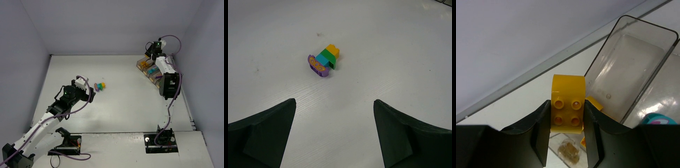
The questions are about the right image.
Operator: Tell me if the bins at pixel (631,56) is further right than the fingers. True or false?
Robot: true
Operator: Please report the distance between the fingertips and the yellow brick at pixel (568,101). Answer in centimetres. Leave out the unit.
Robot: 2.1
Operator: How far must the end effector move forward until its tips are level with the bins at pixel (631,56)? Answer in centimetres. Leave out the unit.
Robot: 11.1
